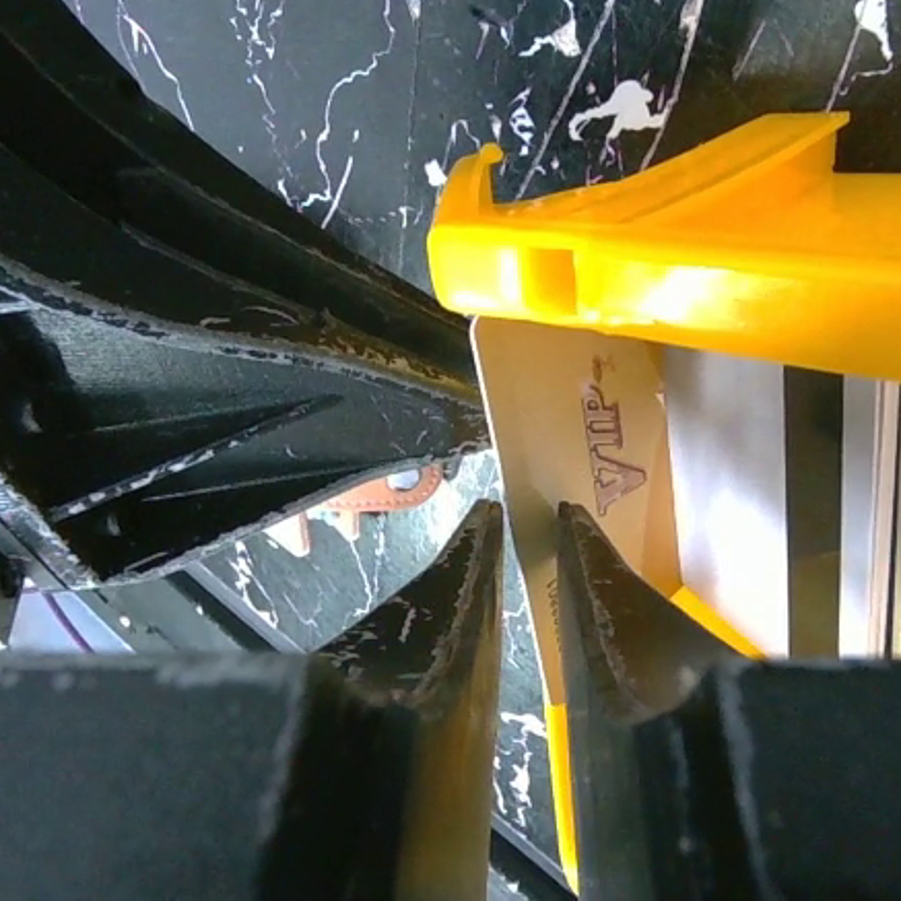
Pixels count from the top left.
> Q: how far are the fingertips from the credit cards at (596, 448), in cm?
1.8 cm.
